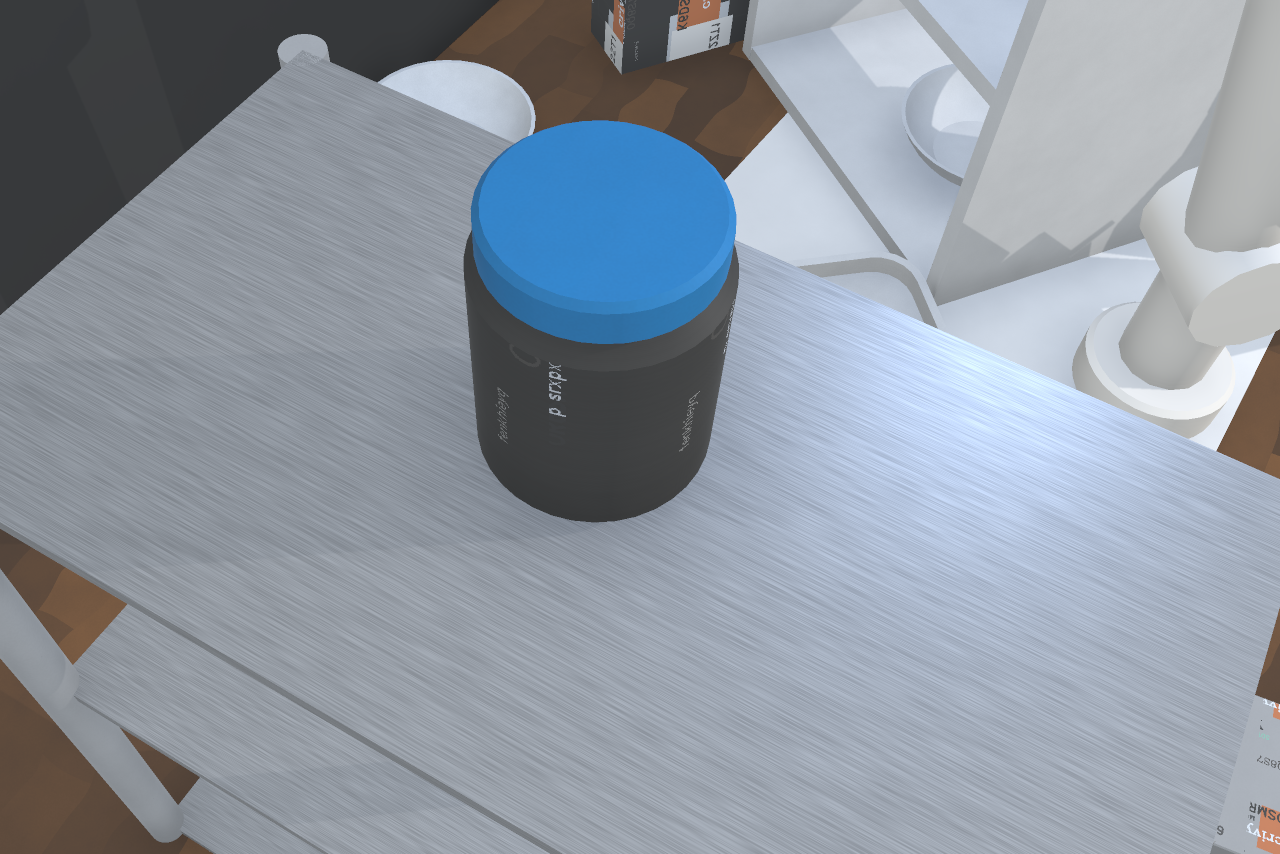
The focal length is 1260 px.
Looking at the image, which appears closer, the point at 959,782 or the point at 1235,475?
the point at 959,782

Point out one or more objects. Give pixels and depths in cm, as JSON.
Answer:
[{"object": "jar", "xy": [598, 316], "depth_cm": 29.2}]

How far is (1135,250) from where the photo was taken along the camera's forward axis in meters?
0.95

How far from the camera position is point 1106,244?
943 mm

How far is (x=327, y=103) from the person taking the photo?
465 millimetres

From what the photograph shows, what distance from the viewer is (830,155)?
38.40 inches

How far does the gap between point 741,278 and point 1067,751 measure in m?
0.18

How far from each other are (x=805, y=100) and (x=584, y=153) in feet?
2.40

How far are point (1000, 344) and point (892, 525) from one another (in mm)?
555

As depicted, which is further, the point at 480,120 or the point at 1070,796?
the point at 480,120

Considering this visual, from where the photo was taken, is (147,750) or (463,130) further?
(147,750)

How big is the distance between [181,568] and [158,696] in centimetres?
19.2

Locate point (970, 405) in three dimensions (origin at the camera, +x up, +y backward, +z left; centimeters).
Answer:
(0.7, -40.2, -10.5)

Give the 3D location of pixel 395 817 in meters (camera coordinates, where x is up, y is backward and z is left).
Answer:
(-0.153, -0.496, 0.096)

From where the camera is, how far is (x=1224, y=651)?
14.08 inches

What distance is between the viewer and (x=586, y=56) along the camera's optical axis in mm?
1046

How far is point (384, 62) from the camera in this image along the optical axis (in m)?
0.99

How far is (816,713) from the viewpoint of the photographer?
1.116 ft
